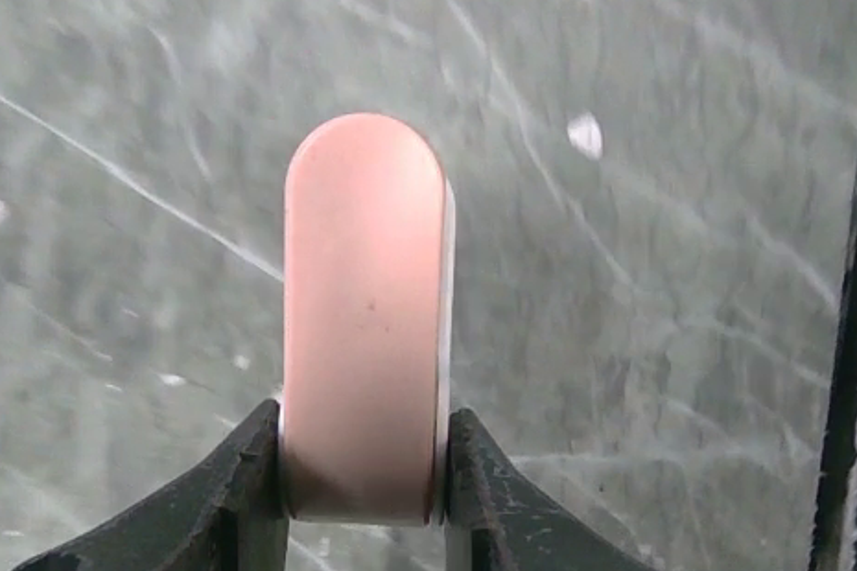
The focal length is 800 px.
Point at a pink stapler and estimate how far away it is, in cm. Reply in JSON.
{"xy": [363, 308], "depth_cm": 11.2}
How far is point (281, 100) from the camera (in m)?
0.21
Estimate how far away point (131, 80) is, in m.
0.22
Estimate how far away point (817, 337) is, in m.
0.20
